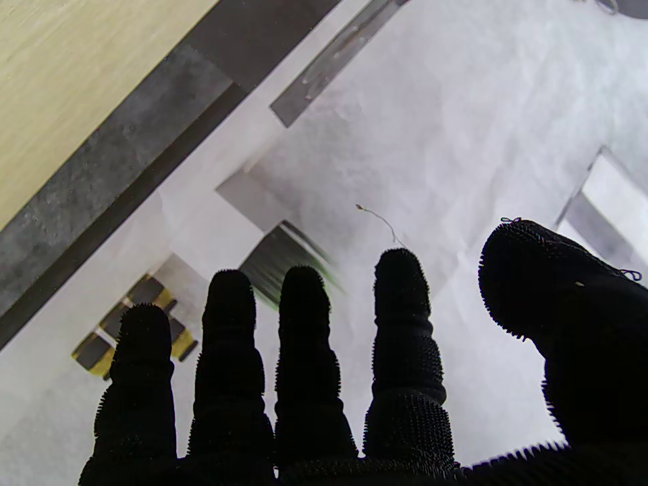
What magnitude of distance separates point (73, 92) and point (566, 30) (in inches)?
26.18

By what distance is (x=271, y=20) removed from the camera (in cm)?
44.5

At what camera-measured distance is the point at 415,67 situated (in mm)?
486

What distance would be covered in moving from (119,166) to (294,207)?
0.195m

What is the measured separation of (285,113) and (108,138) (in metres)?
0.197

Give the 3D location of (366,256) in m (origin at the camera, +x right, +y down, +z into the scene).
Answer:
(0.052, 0.017, 0.458)

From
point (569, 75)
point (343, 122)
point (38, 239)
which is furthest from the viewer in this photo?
point (569, 75)

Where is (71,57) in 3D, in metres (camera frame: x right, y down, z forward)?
(-0.194, -0.143, 0.282)

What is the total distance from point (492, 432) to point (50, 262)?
558 mm

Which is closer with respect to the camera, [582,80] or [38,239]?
[38,239]

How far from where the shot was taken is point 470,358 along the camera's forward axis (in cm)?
46.8

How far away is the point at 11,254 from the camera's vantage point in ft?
1.222

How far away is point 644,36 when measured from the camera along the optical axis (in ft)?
1.981

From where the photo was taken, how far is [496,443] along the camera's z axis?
47.3cm

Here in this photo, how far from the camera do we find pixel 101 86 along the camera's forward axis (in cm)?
34.8

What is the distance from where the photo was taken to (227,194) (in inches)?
16.63

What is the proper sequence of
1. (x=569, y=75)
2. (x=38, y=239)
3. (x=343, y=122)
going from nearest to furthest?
(x=38, y=239) → (x=343, y=122) → (x=569, y=75)

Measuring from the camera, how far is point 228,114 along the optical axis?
1.400ft

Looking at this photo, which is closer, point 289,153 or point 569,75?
point 289,153

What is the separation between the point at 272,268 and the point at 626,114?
1.955 ft

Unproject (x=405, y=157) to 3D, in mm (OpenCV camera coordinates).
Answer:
(104, -109, 472)

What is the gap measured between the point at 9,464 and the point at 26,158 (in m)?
0.296
